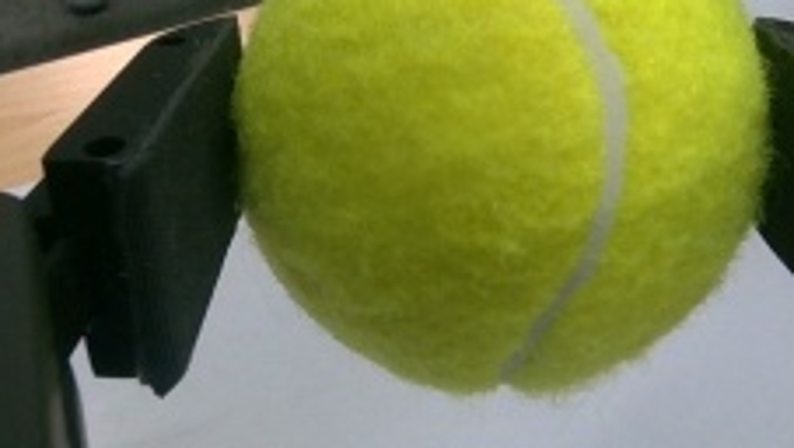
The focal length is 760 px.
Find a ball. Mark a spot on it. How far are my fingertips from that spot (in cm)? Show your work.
Where the fingertips would meet: at (477, 103), depth ≈ 10.8 cm
Ball: at (505, 120), depth ≈ 8.1 cm
Forward = object depth - fingertip depth = 8.1 - 10.8 = -2.7 cm
Right of the fingertips ≈ 0.2 cm
Down from the fingertips ≈ 0.3 cm
Straight-line distance = √(forward² + right² + down²) = √((-2.7)² + 0.2² + 0.3²) = 2.7 cm
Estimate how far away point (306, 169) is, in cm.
9.1
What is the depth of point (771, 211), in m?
0.10
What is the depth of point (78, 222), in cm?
7.7
